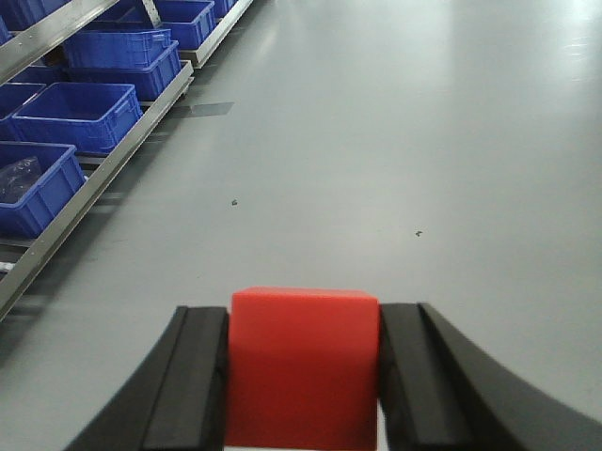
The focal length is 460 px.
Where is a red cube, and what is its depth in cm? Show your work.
Location: (303, 366)
Edges: (228, 366), (377, 371)
Apparent size = √((377 − 228)² + (371 − 366)²) = 149 px
Actual size ≈ 3.5 cm
Depth = focal length × actual size ÷ apparent size = 460 × 3.5 ÷ 149 = 10.8 cm
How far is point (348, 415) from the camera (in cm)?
11.0
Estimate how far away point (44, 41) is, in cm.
164.5
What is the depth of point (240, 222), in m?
1.750
